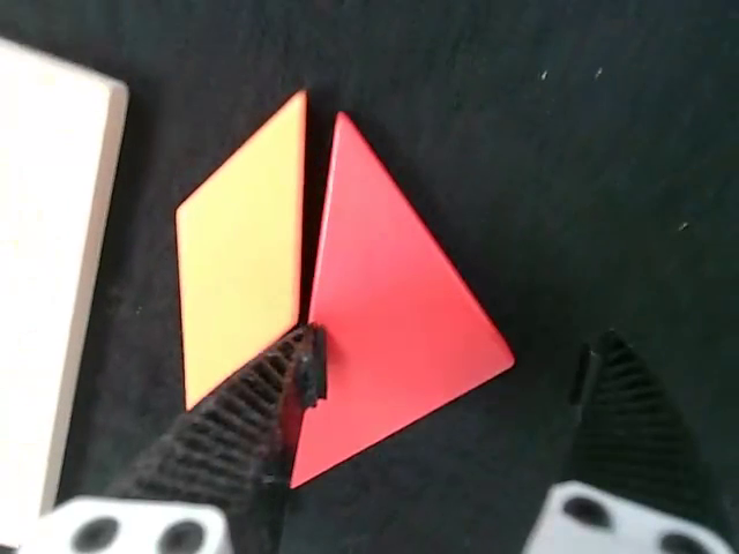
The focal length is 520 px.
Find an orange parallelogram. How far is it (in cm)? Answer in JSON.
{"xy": [238, 254], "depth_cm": 11.7}
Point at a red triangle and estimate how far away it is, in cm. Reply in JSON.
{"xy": [392, 313], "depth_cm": 11.8}
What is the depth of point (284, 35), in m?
0.103
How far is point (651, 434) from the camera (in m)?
0.090
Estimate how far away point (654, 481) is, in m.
0.081
